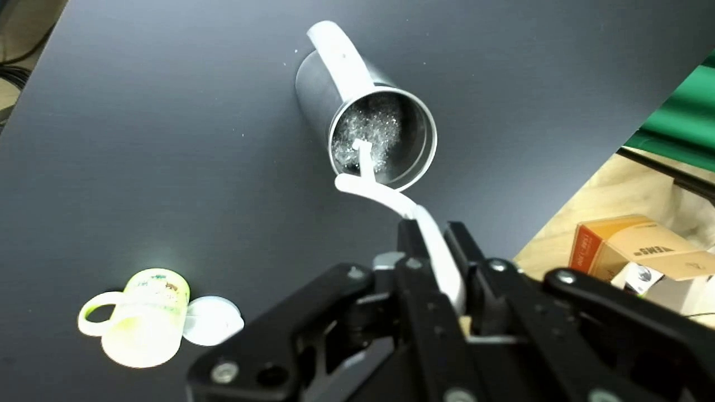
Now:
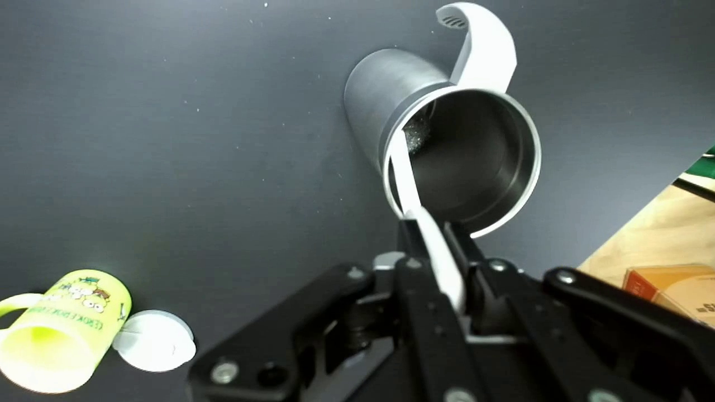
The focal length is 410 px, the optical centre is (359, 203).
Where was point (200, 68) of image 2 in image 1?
[244, 103]
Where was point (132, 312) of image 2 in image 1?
[191, 300]
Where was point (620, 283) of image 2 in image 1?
[571, 237]
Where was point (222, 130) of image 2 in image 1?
[262, 149]
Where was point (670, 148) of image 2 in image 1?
[602, 137]
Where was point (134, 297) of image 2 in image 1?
[192, 288]
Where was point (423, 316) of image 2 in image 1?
on the gripper
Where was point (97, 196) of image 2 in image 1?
[162, 209]
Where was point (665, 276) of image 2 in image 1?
[608, 227]
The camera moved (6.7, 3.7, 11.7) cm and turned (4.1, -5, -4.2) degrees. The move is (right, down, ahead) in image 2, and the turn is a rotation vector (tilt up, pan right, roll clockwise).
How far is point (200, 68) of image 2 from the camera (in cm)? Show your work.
Match in image 1: (244, 103)
Lens distortion: small
Corrected for the turn = (244, 103) rotated by (-4.1, 5, 4.2) degrees = (289, 129)
Disparity in x = 289 - 200 = 89 px
Pixels from centre = 289 - 359 = -70 px
Depth = (focal length * move right - pixels from centre * move ahead) / disparity = (410 * 6.7 - (-70) * 11.7) / 89 = (2747 - (-819)) / 89 = 3566 / 89 = 40.1 cm
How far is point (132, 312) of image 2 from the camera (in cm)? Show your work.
Match in image 1: (191, 300)
Lens distortion: small
Corrected for the turn = (191, 300) rotated by (-4.1, 5, 4.2) degrees = (221, 317)
Disparity in x = 221 - 132 = 89 px
Pixels from centre = 221 - 359 = -138 px
Depth = (focal length * move right - pixels from centre * move ahead) / disparity = (410 * 6.7 - (-138) * 11.7) / 89 = (2747 - (-1614.6)) / 89 = 4361.6 / 89 = 49.0 cm
